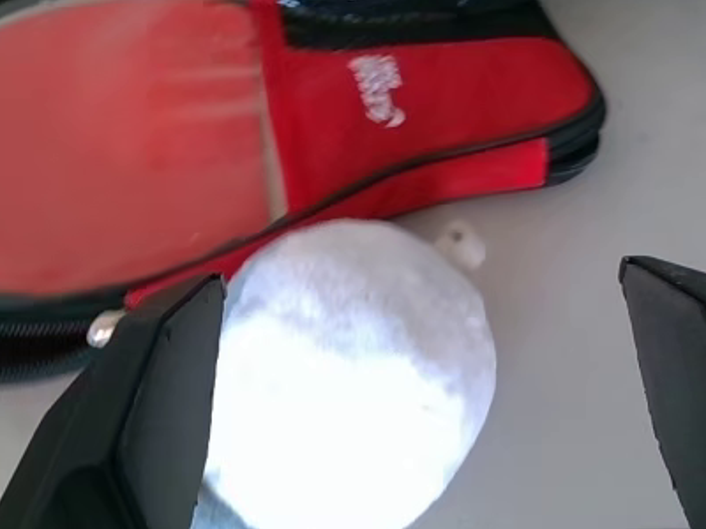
is point (226, 242) closer than 60 cm to the camera Yes.
Estimate how far point (136, 127) lies from point (30, 418) in the physical scene. 11.8 cm.
Distance from camera to point (309, 37) minus distance to point (25, 351): what is it? 6.3 cm.
If I'm looking through this camera, how far away is point (136, 127)? 27.7 cm.
From the camera's point of view, is point (30, 418) more than 46 cm away? No.
distance camera point (602, 147) 27.8 cm.
Could you estimate how far point (477, 265) is from the camera? 24.8 cm.
